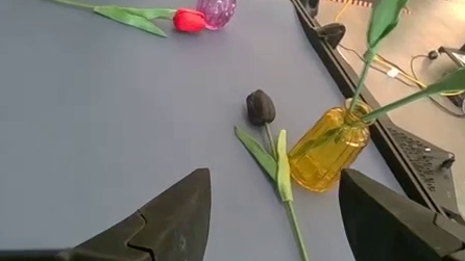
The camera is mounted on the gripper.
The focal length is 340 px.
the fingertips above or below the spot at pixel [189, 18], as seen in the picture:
below
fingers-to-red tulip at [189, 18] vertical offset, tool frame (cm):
3.2 up
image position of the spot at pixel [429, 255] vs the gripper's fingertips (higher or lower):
lower
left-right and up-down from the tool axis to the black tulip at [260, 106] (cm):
0.6 right, 6.8 down
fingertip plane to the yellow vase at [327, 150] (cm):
23.7
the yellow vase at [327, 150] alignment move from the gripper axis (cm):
7.7 right, 9.5 down
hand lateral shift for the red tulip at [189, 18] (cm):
9.6 left
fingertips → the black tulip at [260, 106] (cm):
31.5
